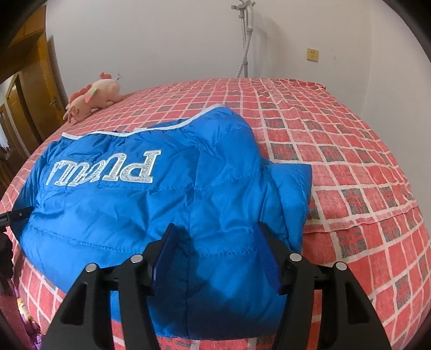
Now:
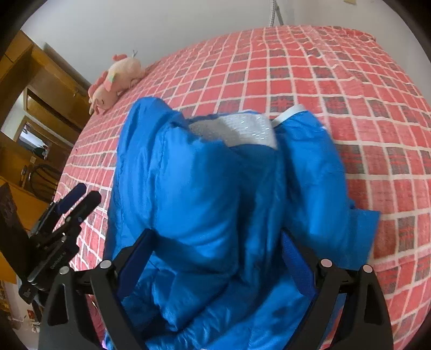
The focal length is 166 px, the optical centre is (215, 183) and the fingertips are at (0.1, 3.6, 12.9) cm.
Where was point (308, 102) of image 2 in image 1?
[251, 121]
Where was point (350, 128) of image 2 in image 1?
[284, 135]
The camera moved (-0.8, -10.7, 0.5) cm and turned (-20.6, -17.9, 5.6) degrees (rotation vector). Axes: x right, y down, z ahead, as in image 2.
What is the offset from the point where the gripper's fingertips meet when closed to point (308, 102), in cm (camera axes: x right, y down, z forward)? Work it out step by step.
Match in image 1: (251, 121)
Lens distortion: too large to triangulate
Depth by eye: about 21.3 cm
Right of the camera: about 14.9 cm
Down from the camera: about -12.9 cm
From the fingertips = (right, down, depth) - fingertips = (14.9, -12.9, 21.3) - (0.1, 3.6, 12.9) = (14.8, -16.5, 8.4) cm
If I closed now, would that point be between the fingertips? no
